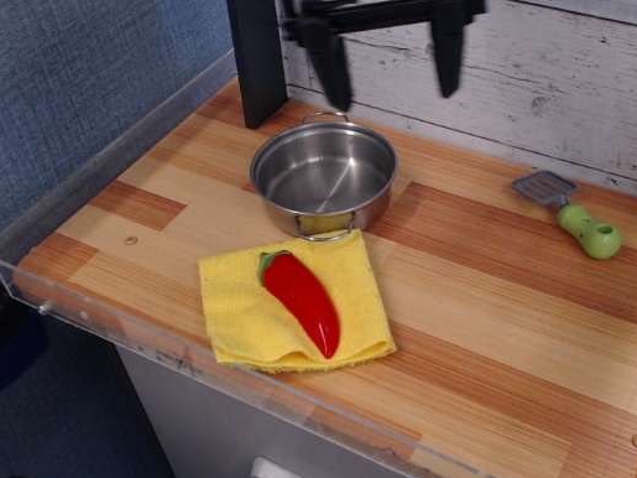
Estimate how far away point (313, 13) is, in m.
0.365
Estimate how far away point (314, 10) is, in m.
0.367
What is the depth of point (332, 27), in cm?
36.6
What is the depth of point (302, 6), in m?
0.366
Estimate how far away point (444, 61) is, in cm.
37.1
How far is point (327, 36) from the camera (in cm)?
36.5
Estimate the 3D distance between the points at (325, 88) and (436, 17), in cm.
6.6
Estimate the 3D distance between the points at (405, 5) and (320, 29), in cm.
4.2
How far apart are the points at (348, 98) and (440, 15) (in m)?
0.069
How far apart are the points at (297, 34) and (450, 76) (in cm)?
7.9
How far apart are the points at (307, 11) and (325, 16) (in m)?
0.009
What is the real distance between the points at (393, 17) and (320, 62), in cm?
4.2
